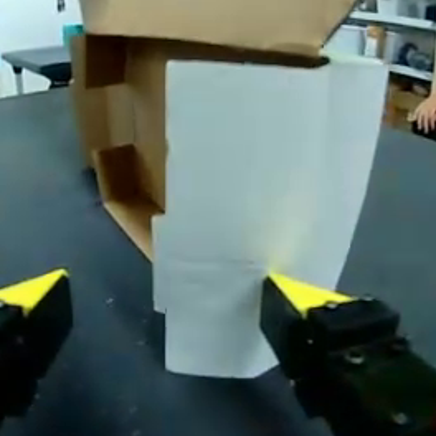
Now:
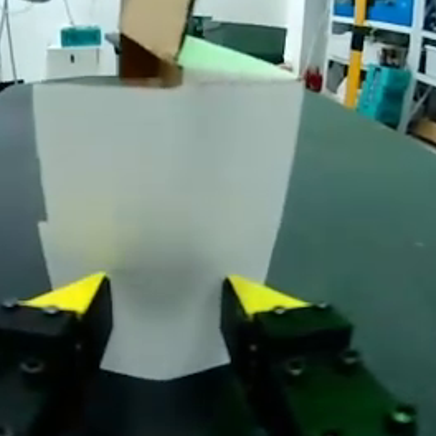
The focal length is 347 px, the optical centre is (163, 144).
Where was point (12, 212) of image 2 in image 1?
out of view
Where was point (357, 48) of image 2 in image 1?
hidden
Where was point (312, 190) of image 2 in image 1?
hidden
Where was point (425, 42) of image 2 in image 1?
hidden
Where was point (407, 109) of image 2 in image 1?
hidden
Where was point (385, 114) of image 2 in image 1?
hidden
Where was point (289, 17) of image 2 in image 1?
hidden
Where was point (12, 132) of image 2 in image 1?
out of view
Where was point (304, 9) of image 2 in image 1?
hidden
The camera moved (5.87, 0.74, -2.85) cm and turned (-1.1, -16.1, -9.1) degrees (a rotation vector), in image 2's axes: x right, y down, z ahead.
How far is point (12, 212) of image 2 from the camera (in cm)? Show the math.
In image 1: out of view, so can't triangulate
Estimated depth ≈ 26.4 cm
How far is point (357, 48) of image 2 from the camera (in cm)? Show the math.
In image 1: hidden, so can't triangulate
Estimated depth ≈ 90.5 cm
